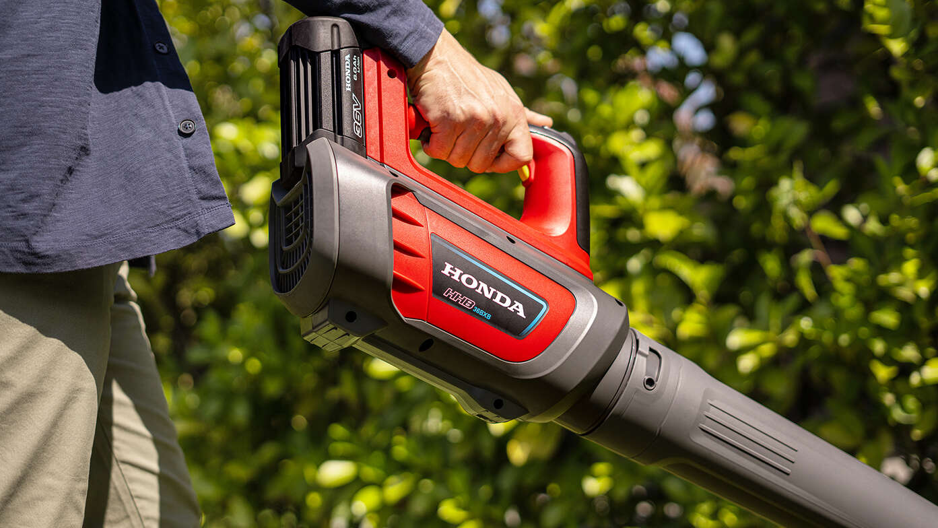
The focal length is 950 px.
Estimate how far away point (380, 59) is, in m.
0.656
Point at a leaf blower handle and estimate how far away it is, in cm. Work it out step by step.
Location: (546, 186)
Edges: (409, 105), (587, 219)
Span in the image = √((587 − 409)² + (219 − 105)²) = 211 px
Actual span ≈ 16.7 cm
Distance from the camera = focal length × actual span ÷ span in the image = 950 × 16.7 ÷ 211 = 75.2 cm
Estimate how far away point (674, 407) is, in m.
0.679
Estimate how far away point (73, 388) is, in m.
0.606
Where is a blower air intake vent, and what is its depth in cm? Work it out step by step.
Location: (291, 238)
Edges: (284, 291), (301, 178)
Span in the image = √((301 − 284)² + (291 − 178)²) = 114 px
Actual span ≈ 7.6 cm
Distance from the camera = focal length × actual span ÷ span in the image = 950 × 7.6 ÷ 114 = 63.3 cm
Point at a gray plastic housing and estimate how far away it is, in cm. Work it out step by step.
Location: (420, 346)
Edges: (271, 200), (592, 388)
Span in the image = √((592 − 271)² + (388 − 200)²) = 372 px
Actual span ≈ 24.8 cm
Distance from the camera = focal length × actual span ÷ span in the image = 950 × 24.8 ÷ 372 = 63.3 cm
